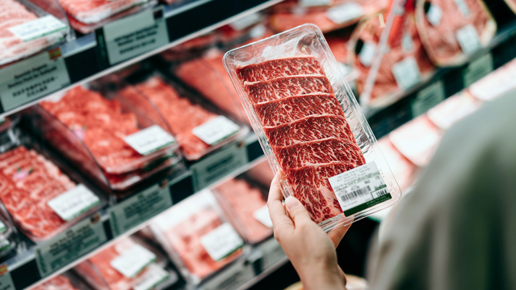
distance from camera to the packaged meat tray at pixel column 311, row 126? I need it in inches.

32.4 in

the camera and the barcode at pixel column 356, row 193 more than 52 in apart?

no

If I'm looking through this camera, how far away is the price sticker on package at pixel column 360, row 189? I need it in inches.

30.5 in

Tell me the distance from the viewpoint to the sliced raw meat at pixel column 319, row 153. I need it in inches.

32.1 in

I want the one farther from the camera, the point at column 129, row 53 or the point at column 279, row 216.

the point at column 129, row 53

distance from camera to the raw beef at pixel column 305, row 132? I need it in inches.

32.3 in

